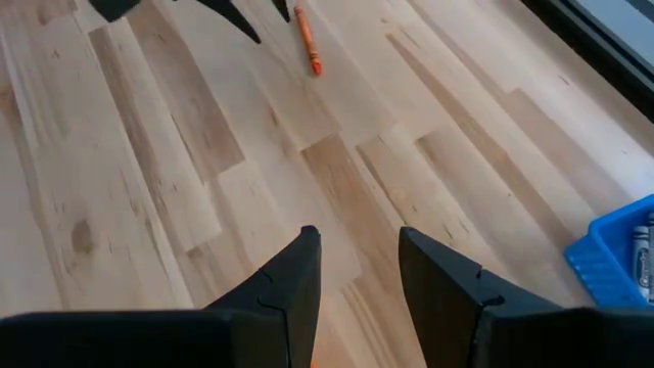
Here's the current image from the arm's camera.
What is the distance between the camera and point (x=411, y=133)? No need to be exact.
Point (x=411, y=133) sits about 29 cm away.

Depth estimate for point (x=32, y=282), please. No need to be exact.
About 27 cm from the camera.

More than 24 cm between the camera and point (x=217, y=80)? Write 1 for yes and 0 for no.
1

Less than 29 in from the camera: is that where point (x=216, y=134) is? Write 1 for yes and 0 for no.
1

